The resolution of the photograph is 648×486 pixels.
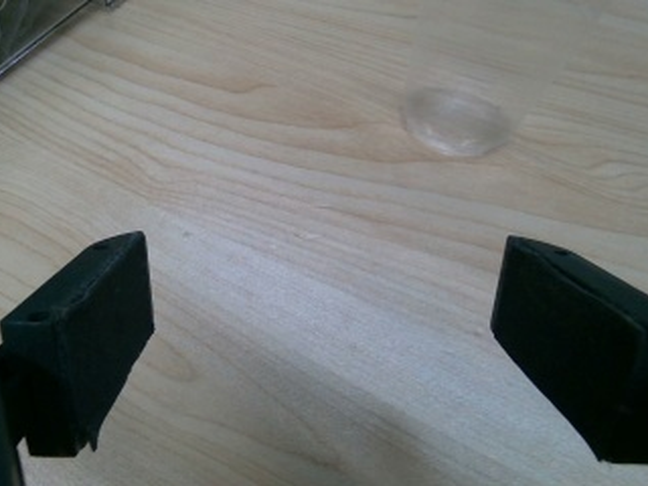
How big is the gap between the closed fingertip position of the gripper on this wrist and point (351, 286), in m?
0.04

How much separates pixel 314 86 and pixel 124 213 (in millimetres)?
108

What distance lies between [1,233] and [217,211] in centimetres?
8.0

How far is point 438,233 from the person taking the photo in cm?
16.8

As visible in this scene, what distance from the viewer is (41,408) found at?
0.206ft

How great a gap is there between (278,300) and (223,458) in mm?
51

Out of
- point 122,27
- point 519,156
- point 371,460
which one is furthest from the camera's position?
point 122,27

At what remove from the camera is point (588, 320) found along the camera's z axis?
0.251 ft

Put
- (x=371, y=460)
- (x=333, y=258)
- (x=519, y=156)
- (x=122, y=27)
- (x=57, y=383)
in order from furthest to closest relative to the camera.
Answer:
(x=122, y=27) > (x=519, y=156) > (x=333, y=258) > (x=371, y=460) > (x=57, y=383)

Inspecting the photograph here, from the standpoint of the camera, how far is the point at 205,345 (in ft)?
0.45

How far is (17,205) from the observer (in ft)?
0.52

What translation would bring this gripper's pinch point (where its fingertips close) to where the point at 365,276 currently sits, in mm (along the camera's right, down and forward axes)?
(15, 5, 43)

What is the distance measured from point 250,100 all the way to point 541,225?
13.4 centimetres

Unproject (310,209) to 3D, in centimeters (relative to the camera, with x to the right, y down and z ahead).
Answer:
(-0.5, -1.3, 17.0)

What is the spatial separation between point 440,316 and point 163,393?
0.300 feet

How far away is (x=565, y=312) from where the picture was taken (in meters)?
0.08

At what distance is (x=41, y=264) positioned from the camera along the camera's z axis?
0.15 m

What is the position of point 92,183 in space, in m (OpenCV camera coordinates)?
(-0.093, -0.024, 0.168)

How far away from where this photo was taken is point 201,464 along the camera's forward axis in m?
0.12

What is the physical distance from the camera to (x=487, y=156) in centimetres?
19.3

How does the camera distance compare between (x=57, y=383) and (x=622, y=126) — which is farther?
(x=622, y=126)

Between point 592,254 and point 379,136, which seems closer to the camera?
point 592,254

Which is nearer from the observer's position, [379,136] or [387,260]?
[387,260]

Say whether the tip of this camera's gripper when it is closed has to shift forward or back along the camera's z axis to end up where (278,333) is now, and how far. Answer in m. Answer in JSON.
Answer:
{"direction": "forward", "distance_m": 0.028}

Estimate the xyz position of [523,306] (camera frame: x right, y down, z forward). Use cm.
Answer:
(4.0, 1.3, 9.2)

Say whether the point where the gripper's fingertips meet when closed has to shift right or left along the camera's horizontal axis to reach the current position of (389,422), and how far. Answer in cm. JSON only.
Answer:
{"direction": "right", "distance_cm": 2.0}

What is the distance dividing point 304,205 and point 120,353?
0.336ft
